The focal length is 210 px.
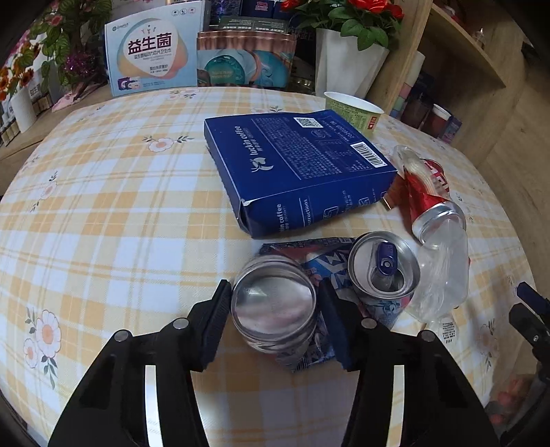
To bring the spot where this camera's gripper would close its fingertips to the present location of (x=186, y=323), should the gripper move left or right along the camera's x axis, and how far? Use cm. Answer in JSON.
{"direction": "left", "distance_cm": 3.5}

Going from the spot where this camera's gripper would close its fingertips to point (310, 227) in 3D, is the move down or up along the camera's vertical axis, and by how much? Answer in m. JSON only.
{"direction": "up", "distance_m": 0.035}

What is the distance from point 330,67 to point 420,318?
0.483 m

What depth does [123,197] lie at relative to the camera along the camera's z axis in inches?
6.17

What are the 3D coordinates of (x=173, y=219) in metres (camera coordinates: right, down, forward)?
(-0.079, -0.007, 0.153)

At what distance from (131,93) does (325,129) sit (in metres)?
0.535

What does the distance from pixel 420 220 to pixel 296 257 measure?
0.124 metres

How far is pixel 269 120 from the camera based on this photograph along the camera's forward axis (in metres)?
0.185

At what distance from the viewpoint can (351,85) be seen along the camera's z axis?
37.5 centimetres

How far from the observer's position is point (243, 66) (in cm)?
32.6

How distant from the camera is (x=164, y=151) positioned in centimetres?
19.9

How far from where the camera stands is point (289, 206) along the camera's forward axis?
0.423 ft

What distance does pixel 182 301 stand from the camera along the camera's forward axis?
11.9cm

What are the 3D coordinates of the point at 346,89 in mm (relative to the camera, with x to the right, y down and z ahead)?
(166, -317, 388)

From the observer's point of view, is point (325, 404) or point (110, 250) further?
point (110, 250)

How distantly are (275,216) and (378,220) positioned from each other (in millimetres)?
118

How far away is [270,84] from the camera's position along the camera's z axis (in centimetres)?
36.1

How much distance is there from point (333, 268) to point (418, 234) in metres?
0.107

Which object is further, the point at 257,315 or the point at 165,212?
the point at 165,212

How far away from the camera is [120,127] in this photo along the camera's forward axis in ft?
0.738

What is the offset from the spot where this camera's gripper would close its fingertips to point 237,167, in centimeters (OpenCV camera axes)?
(-2.4, -7.5, 0.3)

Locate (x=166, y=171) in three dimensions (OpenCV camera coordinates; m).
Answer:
(-0.104, -0.056, 0.182)

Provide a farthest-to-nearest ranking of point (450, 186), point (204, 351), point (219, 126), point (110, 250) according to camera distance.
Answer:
point (450, 186), point (219, 126), point (110, 250), point (204, 351)

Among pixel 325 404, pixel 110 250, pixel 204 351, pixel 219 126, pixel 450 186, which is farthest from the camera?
pixel 450 186

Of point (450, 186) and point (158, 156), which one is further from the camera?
point (450, 186)

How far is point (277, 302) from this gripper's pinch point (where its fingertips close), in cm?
2.1

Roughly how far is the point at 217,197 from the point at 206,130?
6.1 cm
